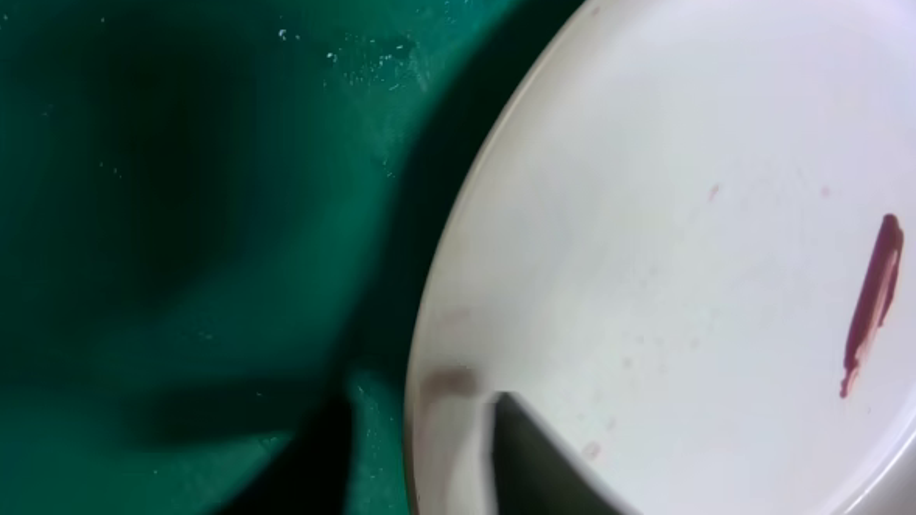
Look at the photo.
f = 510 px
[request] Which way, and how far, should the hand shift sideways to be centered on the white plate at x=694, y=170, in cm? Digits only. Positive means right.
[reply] 6.0
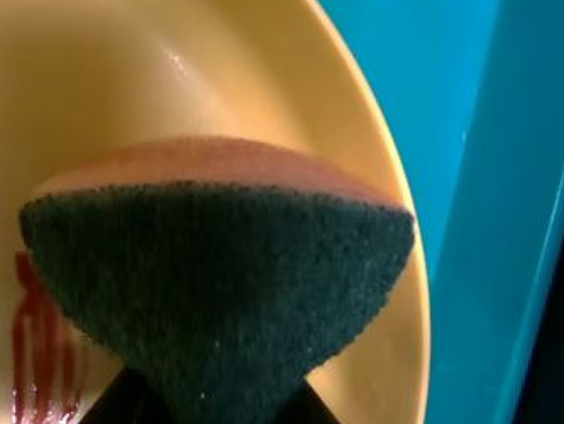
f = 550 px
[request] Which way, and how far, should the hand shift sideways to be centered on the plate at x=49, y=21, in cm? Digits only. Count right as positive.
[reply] -2.6
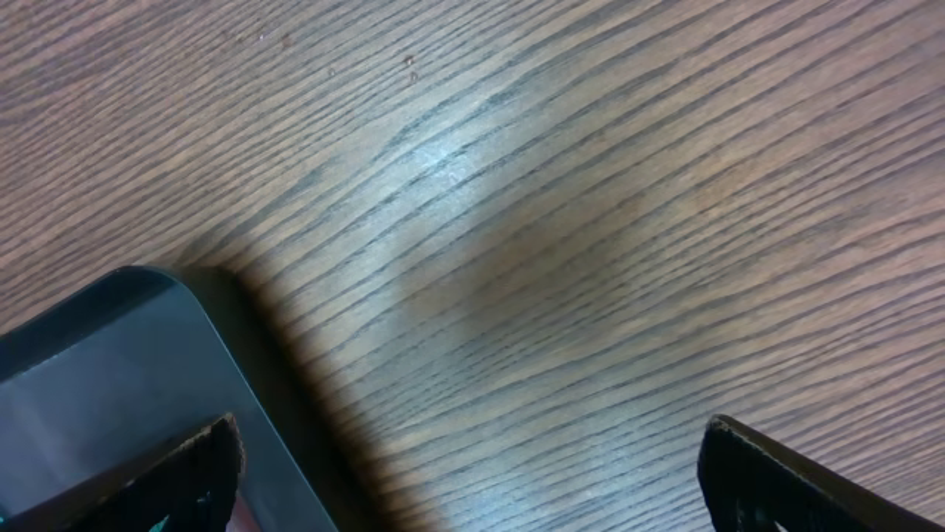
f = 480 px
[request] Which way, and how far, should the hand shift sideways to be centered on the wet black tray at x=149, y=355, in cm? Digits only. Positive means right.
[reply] -14.6
